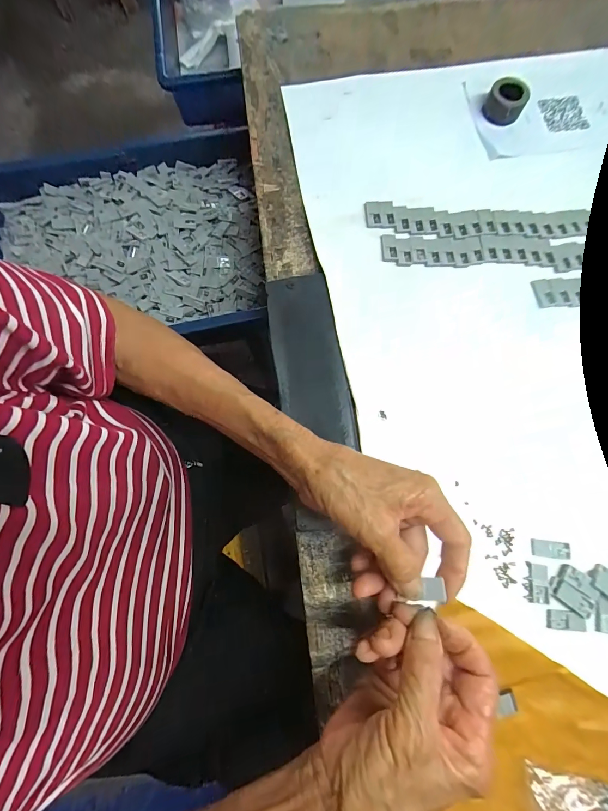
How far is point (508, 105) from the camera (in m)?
0.34
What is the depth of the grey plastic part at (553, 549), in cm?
26.8
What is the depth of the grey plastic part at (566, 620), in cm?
26.1
